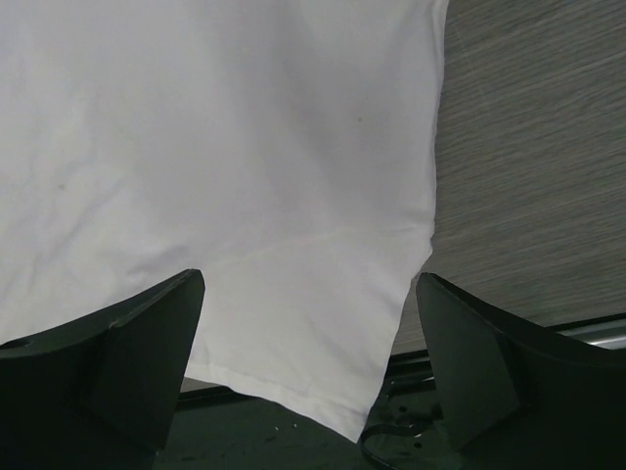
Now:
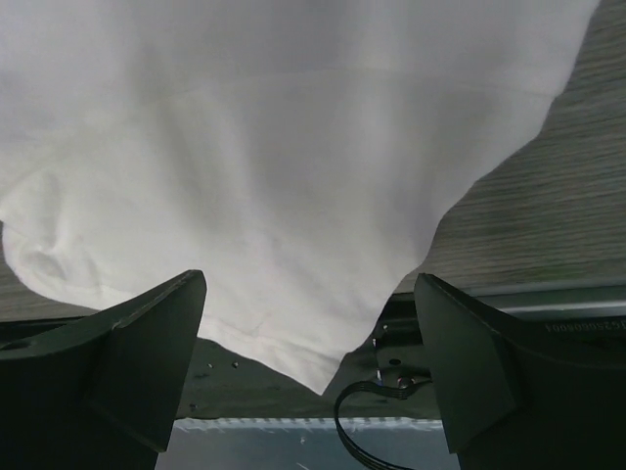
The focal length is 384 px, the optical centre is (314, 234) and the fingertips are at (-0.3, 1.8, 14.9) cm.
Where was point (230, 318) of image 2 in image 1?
[289, 384]
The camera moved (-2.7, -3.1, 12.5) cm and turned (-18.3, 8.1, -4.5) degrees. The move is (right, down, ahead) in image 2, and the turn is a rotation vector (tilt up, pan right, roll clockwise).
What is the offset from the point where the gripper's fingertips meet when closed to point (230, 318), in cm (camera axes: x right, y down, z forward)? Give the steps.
In image 1: (289, 384)
Lens distortion: small
Without the rotation = (289, 384) rotated by (18.3, -8.1, 4.5) degrees = (230, 252)
Disparity in y = 252 - 318 = -66 px
Pixels from centre = 252 - 234 = 18 px
Depth = (focal length × move down - pixels from centre × move ahead) / disparity = (384 × (-3.1) - 18 × 12.5) / (-66) = (-1190.4 - 225) / (-66) = -1415.4 / (-66) = 21.4 cm
Right of the camera = (x - centre x) × depth / focal length = (230 - 314) × 21.4 / 384 = -4.7 cm
Down from the camera = (y - centre y) × depth / focal length = (318 - 234) × 21.4 / 384 = 4.7 cm
From the fingertips = (right, down, depth) - fingertips = (-4.7, 4.7, 21.4) - (-0.3, 1.8, 14.9) = (-4.4, 2.9, 6.5) cm
Between the fingers? no
